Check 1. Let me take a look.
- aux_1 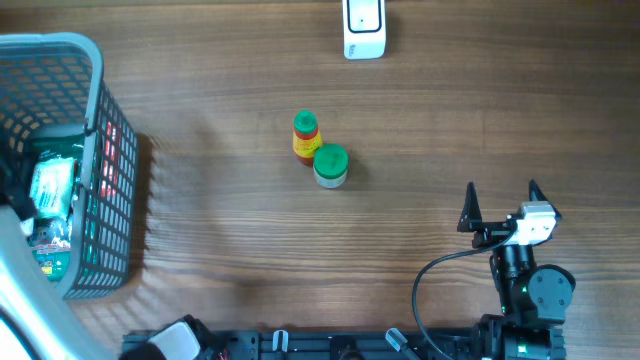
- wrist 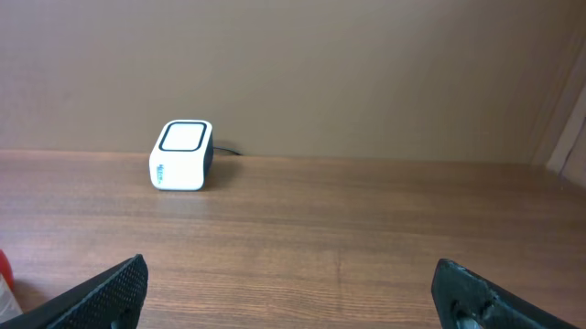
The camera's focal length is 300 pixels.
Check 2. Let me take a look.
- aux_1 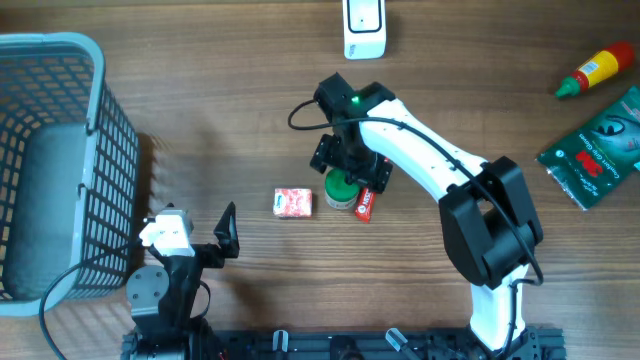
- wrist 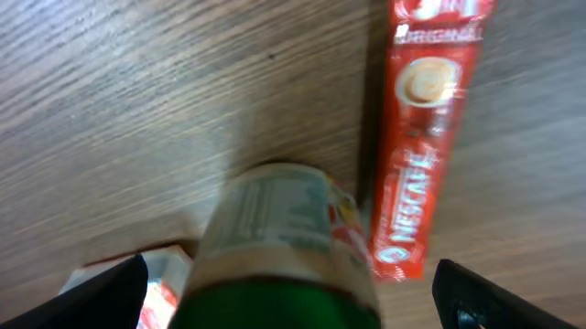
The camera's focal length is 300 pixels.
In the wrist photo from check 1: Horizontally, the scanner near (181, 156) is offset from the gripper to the left.
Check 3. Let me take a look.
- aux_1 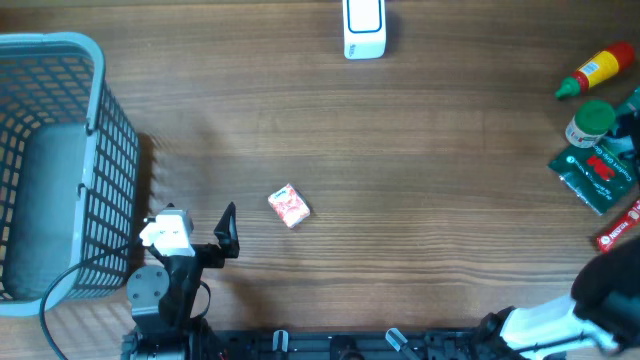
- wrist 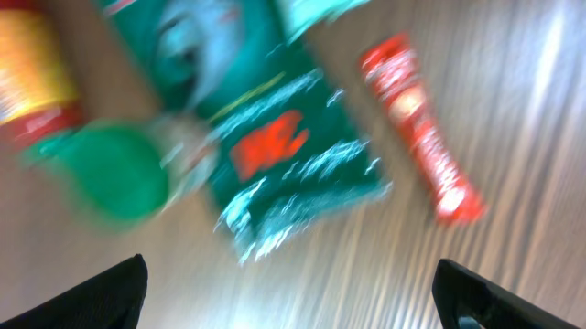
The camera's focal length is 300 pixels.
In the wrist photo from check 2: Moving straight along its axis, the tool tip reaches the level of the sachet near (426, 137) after 0.029 m.
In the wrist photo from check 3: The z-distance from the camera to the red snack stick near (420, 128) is 0.238 m.
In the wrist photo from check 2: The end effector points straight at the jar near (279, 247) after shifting 0.003 m left and 0.014 m up.
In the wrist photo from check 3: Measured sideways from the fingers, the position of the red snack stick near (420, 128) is 0.104 m right.
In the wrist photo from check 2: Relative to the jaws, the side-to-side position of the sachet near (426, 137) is 0.049 m right.
